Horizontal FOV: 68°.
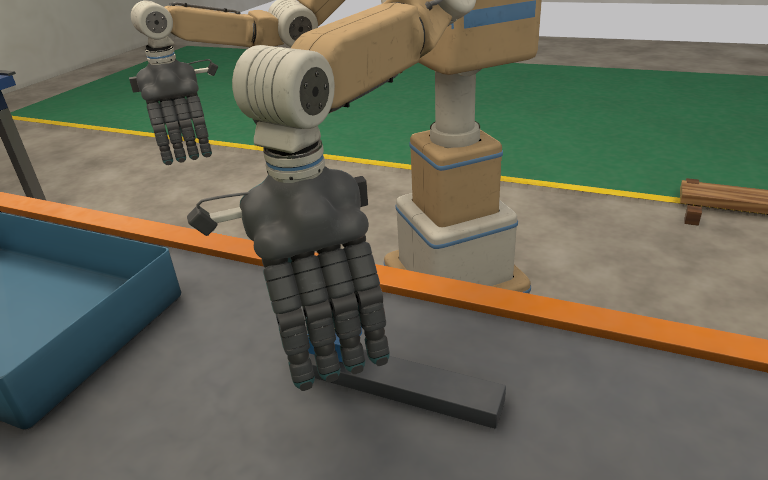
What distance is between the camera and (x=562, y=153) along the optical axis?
3.425m

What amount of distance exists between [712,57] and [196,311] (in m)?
5.366

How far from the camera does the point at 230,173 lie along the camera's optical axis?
11.346ft

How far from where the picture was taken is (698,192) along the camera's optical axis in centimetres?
280.1

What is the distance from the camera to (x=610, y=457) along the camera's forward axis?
64.1cm

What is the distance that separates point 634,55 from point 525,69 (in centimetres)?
105.5

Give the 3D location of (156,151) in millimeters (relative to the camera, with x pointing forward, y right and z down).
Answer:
(3821, -1510, -587)

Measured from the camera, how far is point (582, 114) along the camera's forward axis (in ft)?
12.959

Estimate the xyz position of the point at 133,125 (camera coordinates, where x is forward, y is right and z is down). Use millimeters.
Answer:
(4263, -1855, -848)

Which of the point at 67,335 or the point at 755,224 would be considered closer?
the point at 67,335

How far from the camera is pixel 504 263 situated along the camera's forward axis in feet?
5.150

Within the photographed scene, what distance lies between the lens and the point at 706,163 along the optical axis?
3.207m

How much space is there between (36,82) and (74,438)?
5817 mm

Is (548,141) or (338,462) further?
(548,141)

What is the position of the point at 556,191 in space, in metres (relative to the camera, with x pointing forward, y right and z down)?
(3.038, 0.910, -0.256)

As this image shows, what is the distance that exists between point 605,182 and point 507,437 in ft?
8.790

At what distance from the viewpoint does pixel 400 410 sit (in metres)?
0.714

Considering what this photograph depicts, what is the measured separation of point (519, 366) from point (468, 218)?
76.1 centimetres

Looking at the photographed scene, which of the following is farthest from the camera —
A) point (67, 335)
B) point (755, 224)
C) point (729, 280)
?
point (755, 224)

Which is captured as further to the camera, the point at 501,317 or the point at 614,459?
the point at 501,317

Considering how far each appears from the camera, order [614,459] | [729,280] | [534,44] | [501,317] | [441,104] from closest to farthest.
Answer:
[614,459], [501,317], [534,44], [441,104], [729,280]

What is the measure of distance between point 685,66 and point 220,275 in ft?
16.150

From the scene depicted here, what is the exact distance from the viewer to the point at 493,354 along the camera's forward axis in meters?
0.789
